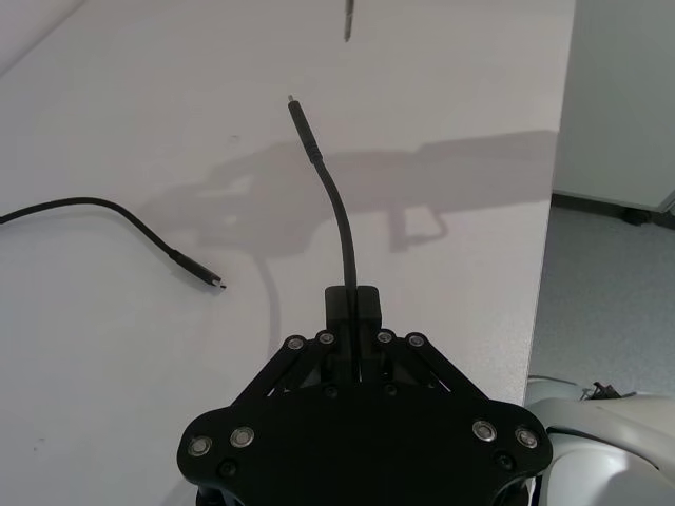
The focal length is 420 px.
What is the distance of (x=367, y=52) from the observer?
1.323 ft

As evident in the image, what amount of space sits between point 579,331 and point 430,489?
4.754 ft

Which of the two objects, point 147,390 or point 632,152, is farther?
point 632,152

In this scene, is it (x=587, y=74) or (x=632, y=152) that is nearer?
(x=587, y=74)

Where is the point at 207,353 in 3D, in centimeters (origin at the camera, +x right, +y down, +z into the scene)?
(-6.9, 5.3, 22.1)

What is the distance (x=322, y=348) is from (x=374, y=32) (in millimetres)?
386

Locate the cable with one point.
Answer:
[340,215]

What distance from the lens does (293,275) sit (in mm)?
253

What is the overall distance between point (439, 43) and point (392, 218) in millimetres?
233

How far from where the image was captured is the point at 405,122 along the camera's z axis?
13.45 inches

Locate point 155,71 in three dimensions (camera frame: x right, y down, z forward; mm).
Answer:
(-164, -166, 372)

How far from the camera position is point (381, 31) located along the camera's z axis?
16.78 inches

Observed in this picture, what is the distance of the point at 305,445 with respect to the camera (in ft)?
0.325

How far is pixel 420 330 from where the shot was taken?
0.776 feet

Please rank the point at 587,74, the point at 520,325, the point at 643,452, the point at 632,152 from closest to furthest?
1. the point at 520,325
2. the point at 643,452
3. the point at 587,74
4. the point at 632,152

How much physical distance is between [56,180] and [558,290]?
147.1 cm

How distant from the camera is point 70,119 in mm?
324

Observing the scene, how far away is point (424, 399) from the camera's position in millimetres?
112
